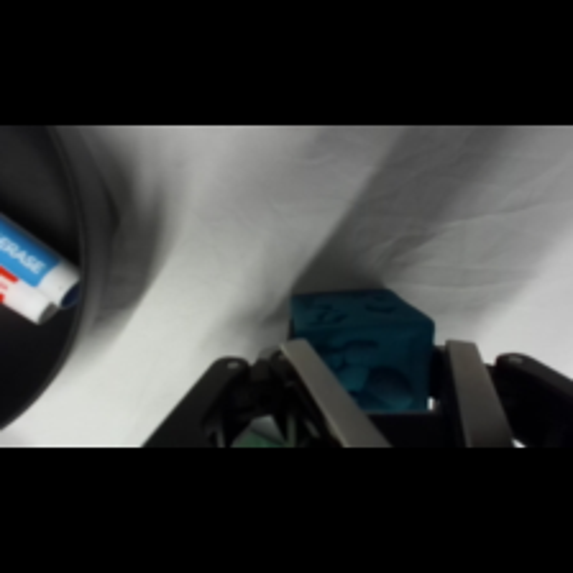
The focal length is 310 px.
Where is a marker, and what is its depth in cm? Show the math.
Location: (21, 254)
Opposite edges: (23, 279), (47, 246)
Size in the image = √((47 − 23)² + (279 − 246)²) = 41 px
Real size ≈ 1.7 cm
Distance = focal length × real size / size in the image = 310 × 1.7 / 41 = 12.9 cm
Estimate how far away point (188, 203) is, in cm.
15.3
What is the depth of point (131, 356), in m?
0.170
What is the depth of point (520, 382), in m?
0.101
